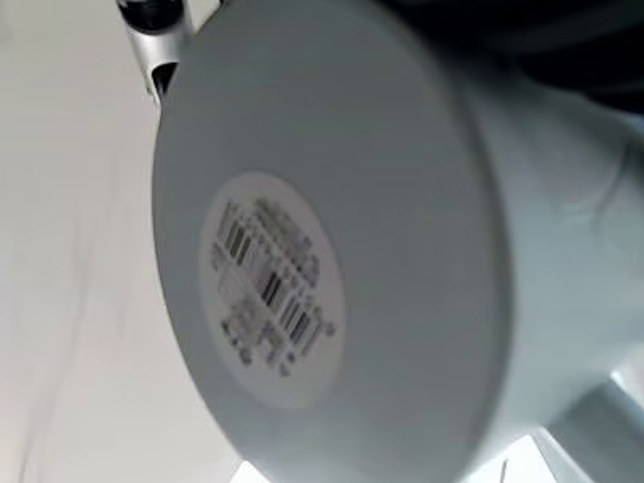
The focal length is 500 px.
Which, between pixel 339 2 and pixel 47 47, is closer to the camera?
pixel 339 2

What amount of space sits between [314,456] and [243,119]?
0.180 ft

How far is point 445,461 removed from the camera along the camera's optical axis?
0.209 feet

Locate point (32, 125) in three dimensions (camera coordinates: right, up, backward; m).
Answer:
(-0.292, 0.117, -0.514)

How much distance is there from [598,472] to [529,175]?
0.058 metres

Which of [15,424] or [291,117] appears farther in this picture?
[15,424]

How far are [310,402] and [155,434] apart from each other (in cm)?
56.7

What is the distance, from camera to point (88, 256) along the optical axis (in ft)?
1.768

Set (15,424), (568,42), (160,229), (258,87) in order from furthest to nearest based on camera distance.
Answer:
(15,424), (160,229), (258,87), (568,42)

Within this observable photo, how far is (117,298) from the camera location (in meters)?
0.552

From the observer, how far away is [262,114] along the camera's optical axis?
74mm

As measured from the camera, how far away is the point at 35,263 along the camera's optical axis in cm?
51.5

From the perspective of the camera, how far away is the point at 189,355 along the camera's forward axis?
102 mm

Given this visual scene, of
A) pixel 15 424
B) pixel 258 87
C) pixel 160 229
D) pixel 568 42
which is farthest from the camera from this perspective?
pixel 15 424

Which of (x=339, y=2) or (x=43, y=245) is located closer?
(x=339, y=2)

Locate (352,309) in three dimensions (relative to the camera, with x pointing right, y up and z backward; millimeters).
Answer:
(4, -10, -70)

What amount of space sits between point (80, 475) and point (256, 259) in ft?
1.899

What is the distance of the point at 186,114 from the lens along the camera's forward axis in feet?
0.291

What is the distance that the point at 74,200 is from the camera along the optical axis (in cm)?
53.3

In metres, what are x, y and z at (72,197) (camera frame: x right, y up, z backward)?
(-0.263, 0.046, -0.533)

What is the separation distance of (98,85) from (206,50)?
1.727 ft

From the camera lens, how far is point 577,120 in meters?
0.063

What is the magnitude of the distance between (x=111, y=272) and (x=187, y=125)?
0.507 m
